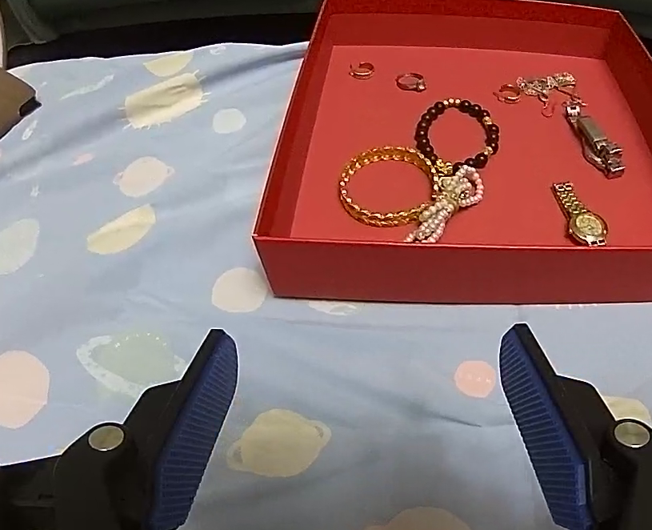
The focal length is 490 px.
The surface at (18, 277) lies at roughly 275 millimetres from the camera.
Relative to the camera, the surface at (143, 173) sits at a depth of 317 millimetres.
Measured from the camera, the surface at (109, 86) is 373 millimetres away.
